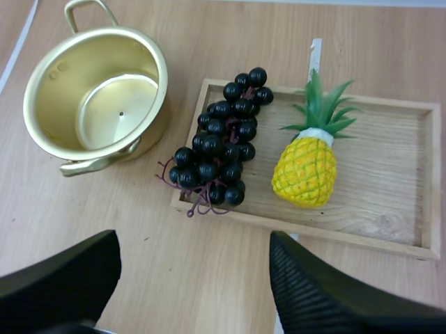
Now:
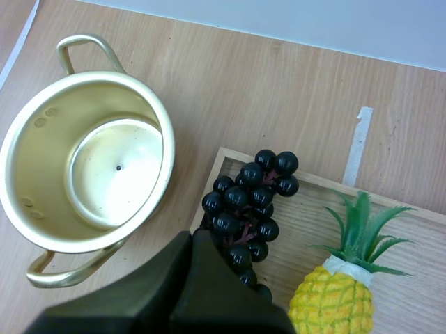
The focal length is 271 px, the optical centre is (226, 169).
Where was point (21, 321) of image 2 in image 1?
[50, 248]
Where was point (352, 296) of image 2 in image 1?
[316, 147]
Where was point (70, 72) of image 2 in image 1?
[75, 32]
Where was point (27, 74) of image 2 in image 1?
[34, 56]
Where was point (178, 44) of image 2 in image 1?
[160, 14]
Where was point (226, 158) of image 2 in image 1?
[209, 85]
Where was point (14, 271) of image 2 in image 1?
[38, 211]
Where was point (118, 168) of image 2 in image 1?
[121, 114]
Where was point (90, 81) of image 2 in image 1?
[94, 35]
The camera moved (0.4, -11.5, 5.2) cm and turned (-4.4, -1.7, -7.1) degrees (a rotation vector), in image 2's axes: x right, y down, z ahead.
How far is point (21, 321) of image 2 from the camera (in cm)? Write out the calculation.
In image 1: (50, 248)
Lens distortion: small
Without the rotation = (50, 248) rotated by (4.4, 1.7, 7.1) degrees = (57, 204)
Parallax in y = 204 - 321 = -117 px
Pixels from centre = 204 - 169 = 35 px
Depth = (focal length × move down - pixels from centre × move ahead) / parallax = (271 × (-11.5) - 35 × 5.2) / (-117) = (-3116.5 - 182) / (-117) = -3298.5 / (-117) = 28.2 cm
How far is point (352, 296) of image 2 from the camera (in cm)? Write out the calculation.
In image 1: (316, 147)
Lens distortion: small
Without the rotation = (316, 147) rotated by (4.4, 1.7, 7.1) degrees = (329, 138)
Parallax in y = 138 - 296 = -158 px
Pixels from centre = 138 - 169 = -31 px
Depth = (focal length × move down - pixels from centre × move ahead) / parallax = (271 × (-11.5) - (-31) × 5.2) / (-158) = (-3116.5 - (-161.2)) / (-158) = -2955.3 / (-158) = 18.7 cm
